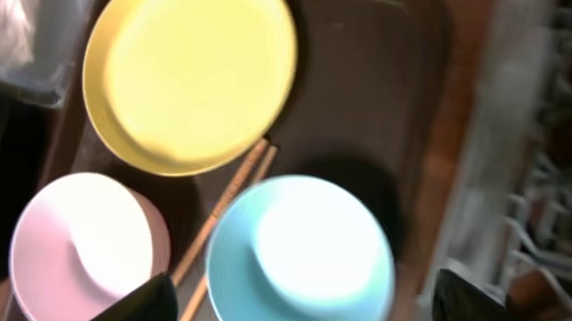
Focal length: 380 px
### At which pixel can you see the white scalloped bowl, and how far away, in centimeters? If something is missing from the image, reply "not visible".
not visible

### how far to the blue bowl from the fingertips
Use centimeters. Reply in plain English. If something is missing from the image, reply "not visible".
The gap from the gripper tips to the blue bowl is around 18.8 centimetres.

